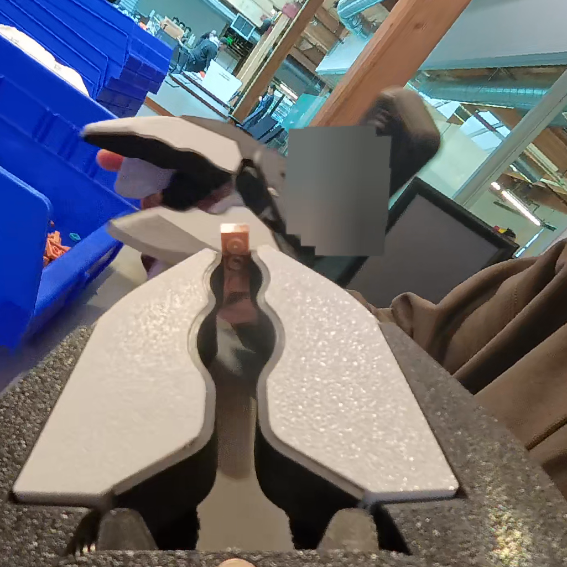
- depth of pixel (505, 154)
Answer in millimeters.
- Around 3070 millimeters.
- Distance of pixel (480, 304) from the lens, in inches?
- Pixel (480, 304) sits about 17.5 inches away.
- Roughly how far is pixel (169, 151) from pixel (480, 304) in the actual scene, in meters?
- Around 0.340 meters.
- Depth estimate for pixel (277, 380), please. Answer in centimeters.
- It's 8.2 centimeters away.
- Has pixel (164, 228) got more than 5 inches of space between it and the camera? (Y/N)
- Y
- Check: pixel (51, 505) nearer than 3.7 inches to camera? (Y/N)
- Y
